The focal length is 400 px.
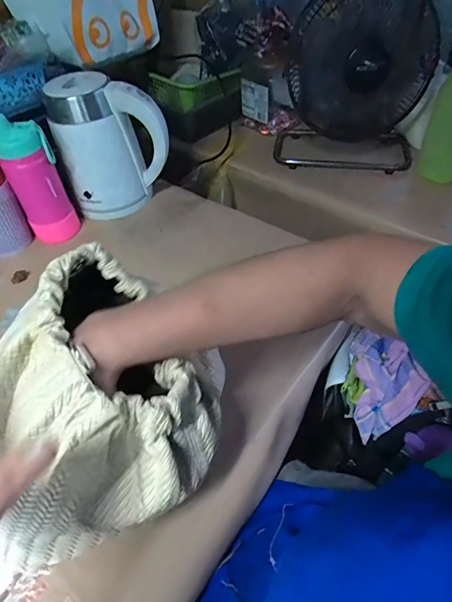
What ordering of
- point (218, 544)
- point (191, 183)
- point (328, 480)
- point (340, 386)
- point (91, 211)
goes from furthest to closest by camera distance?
1. point (191, 183)
2. point (91, 211)
3. point (340, 386)
4. point (328, 480)
5. point (218, 544)

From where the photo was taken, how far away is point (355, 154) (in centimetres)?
87.8

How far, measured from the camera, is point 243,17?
0.830 metres

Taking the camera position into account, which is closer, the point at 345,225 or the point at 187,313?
the point at 187,313

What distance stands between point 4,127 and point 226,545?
63.3cm

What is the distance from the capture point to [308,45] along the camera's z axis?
0.751 meters

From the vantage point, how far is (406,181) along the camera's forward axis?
77.3cm

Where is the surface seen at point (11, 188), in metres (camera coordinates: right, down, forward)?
(-0.347, -0.183, 0.650)

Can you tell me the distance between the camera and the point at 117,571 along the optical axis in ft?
1.259

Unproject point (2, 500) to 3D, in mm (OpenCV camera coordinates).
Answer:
(-108, 97, 197)

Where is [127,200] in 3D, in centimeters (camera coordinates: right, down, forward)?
(-18.5, -18.9, 74.7)

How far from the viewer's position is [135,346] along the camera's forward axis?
0.276 metres

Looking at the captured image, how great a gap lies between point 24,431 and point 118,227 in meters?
0.534

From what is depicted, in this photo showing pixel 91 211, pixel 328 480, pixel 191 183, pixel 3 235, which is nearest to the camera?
pixel 328 480

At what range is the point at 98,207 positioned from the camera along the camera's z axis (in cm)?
73.4

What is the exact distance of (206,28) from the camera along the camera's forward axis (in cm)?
90.1

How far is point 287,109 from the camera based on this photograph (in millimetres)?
973

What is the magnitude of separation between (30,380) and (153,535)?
0.241m

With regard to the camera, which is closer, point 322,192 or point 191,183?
point 322,192

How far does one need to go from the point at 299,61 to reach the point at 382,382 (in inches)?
26.03

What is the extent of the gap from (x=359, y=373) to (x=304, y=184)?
422mm

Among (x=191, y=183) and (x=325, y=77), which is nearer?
(x=325, y=77)

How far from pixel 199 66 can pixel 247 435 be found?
0.867m
